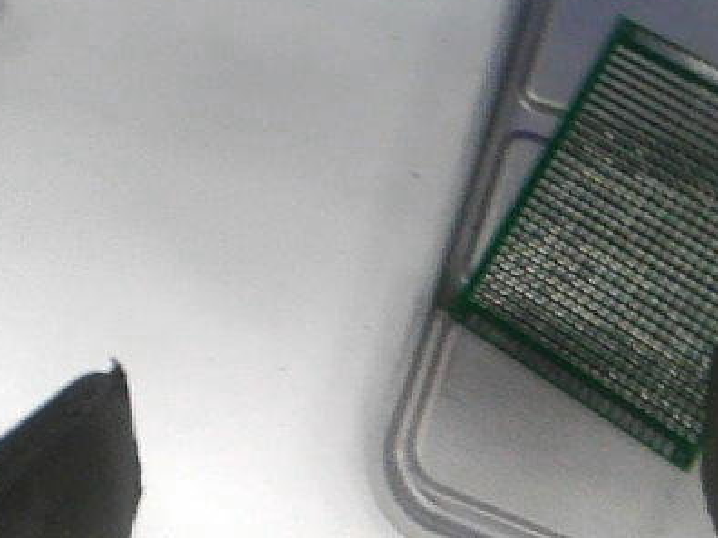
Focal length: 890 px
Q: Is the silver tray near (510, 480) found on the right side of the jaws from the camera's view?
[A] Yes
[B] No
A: [A] Yes
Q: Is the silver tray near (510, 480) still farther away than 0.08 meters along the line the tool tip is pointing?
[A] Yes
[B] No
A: [B] No
